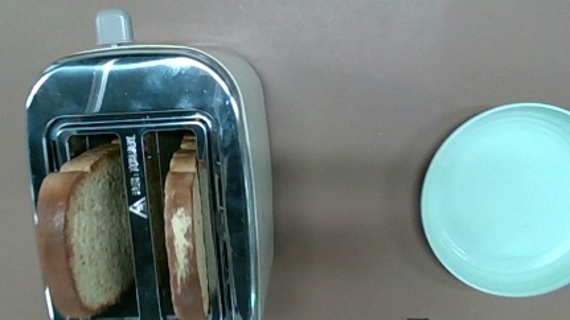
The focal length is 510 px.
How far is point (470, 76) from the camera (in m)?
0.51
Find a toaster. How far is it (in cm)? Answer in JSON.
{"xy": [138, 98], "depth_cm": 33.6}
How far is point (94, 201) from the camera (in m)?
0.34
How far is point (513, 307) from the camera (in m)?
0.55
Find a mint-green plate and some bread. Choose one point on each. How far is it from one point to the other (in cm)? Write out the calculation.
Mint-green plate: pixel (523, 192), depth ≈ 52.1 cm
Bread: pixel (188, 237), depth ≈ 30.8 cm
Gap across the image ≈ 29.8 cm
Depth gap = 52.1 - 30.8 = 21.3 cm
Straight-line distance = sqrt(gap across the image^2 + depth gap^2) = sqrt(29.8^2 + 21.3^2) = 36.6 cm
